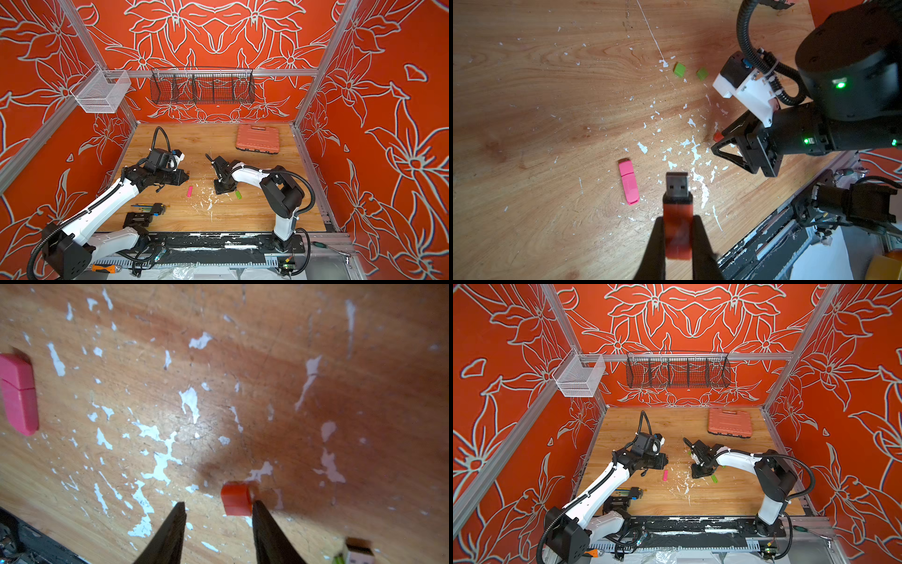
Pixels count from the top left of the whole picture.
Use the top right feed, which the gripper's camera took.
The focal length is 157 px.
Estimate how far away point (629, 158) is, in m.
0.237
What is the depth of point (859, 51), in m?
0.110
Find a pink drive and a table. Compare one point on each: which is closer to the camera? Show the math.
Pink drive: pixel (629, 185), depth ≈ 22.6 cm
Table: pixel (525, 121), depth ≈ 19.0 cm
Comparison: 19.0 < 22.6
Closer to the camera: table
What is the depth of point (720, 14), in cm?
33.6
